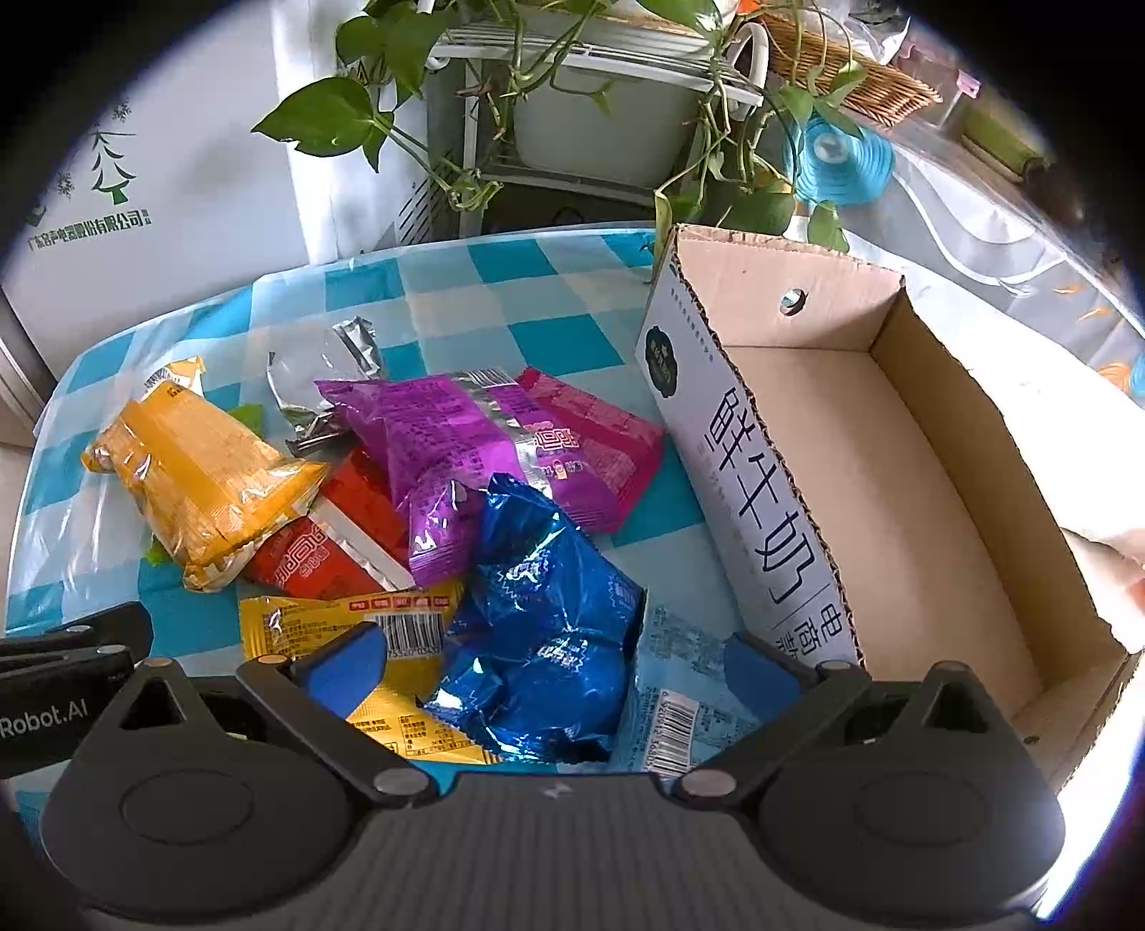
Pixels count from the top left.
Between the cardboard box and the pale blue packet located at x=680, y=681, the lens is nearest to the pale blue packet.
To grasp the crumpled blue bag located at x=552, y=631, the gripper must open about 59 millimetres.
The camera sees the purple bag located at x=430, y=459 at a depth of 180 millimetres.
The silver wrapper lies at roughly 246 millimetres from the camera.
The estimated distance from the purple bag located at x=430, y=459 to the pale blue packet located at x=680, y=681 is 115 millimetres.
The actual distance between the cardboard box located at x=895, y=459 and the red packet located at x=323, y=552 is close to 310 millimetres.
